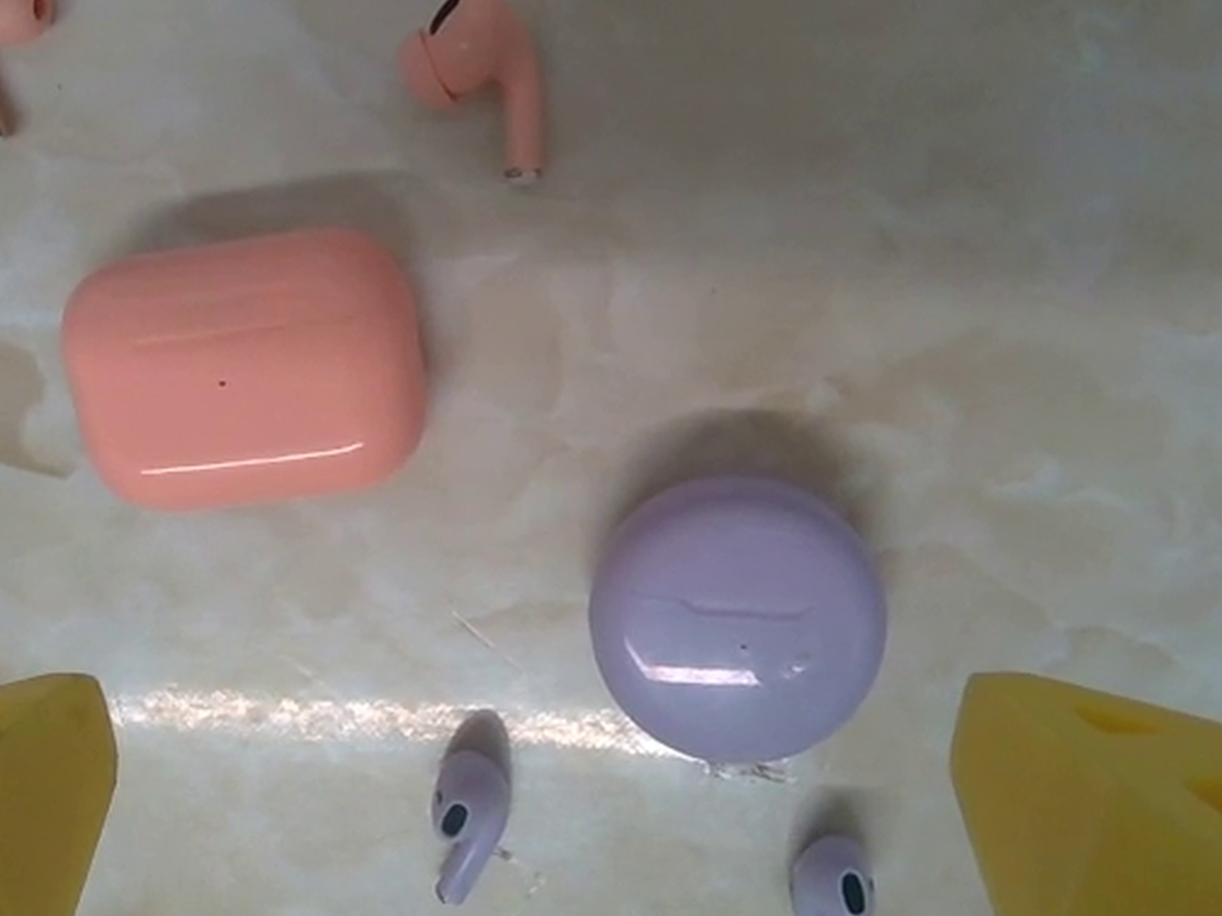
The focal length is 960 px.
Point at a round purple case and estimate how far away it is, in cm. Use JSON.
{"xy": [739, 618], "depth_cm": 15.2}
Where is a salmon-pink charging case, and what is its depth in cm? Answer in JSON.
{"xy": [244, 372], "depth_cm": 15.3}
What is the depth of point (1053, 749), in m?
0.08
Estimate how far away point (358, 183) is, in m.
0.17
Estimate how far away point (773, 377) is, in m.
0.17
